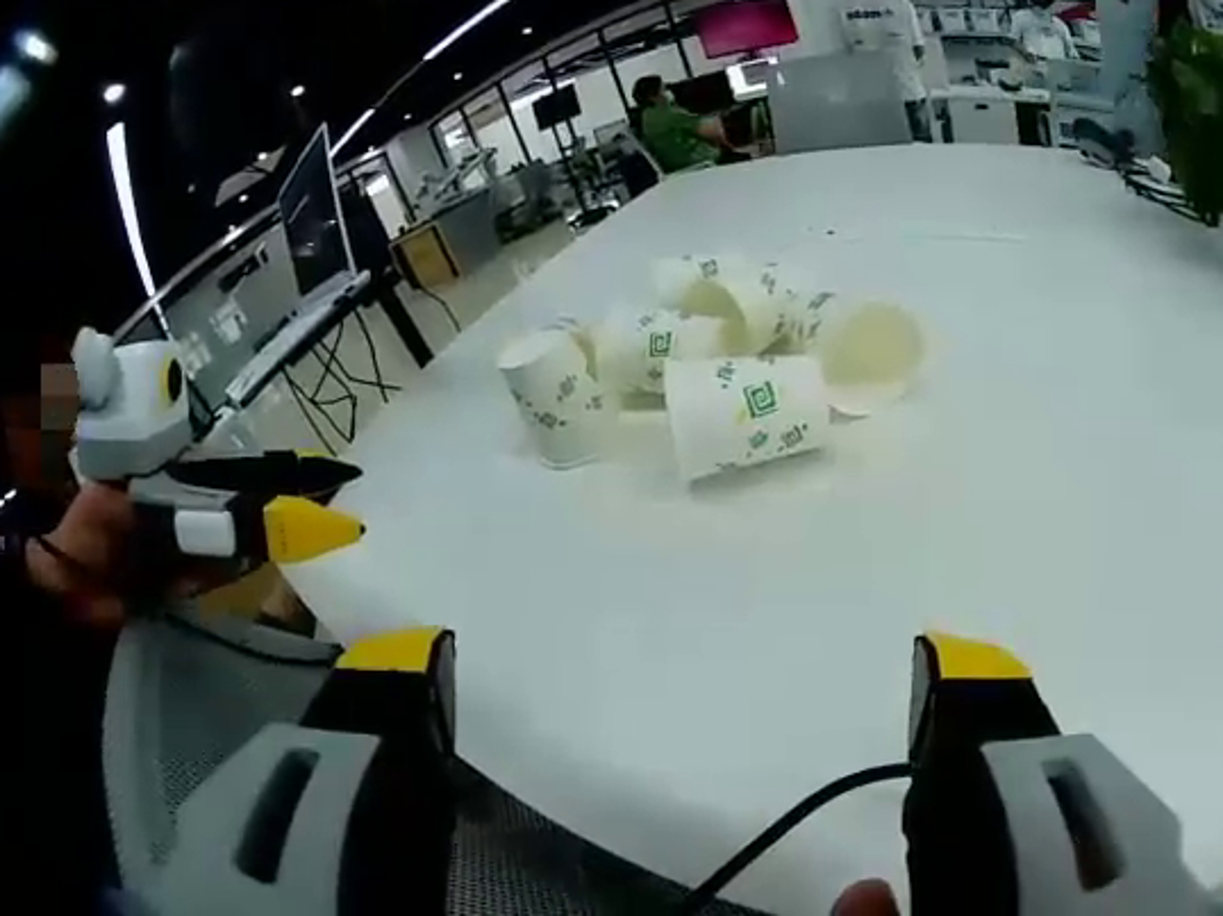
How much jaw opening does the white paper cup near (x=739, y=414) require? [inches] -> ~2.2 in
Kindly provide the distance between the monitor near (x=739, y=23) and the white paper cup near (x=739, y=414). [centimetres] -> ~289.8 cm
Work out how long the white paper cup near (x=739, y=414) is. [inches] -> ~3.2 in
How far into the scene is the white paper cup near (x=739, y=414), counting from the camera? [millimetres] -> ~244 mm
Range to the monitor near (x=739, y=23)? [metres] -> ~2.098 m
